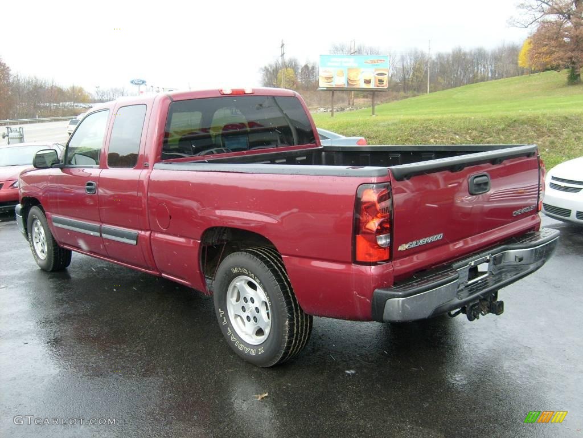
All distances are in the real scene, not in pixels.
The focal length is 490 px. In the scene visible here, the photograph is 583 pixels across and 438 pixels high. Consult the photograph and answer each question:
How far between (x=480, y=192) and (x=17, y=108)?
70442 mm

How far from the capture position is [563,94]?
40000 mm

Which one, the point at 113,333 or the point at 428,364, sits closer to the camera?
the point at 428,364

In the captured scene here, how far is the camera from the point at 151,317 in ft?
15.0

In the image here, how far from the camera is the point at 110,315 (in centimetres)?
466

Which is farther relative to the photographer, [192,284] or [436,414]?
[192,284]

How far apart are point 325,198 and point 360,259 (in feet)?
1.29

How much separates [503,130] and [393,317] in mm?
14736

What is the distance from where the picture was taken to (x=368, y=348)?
3.77 m

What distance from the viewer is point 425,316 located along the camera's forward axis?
279 centimetres

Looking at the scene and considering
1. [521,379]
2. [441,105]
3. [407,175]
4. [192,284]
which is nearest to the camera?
[407,175]

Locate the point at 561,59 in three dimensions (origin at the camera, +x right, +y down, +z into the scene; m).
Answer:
(26.08, -15.45, 47.69)

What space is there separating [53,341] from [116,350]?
0.66 m

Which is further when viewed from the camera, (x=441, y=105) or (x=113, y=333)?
(x=441, y=105)

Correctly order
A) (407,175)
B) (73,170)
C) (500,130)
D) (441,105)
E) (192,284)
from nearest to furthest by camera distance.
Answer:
(407,175), (192,284), (73,170), (500,130), (441,105)

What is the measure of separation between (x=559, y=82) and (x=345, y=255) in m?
57.1

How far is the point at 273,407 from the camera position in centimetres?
302

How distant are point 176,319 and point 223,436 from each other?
1.89 meters

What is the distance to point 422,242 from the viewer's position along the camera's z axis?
2.90 m

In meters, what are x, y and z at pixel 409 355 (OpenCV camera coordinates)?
(0.87, 1.01, 3.65)

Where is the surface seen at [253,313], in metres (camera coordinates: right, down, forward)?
(-0.27, 0.67, 3.49)

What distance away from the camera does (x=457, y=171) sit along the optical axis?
3.01 m

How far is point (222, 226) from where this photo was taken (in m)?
3.49
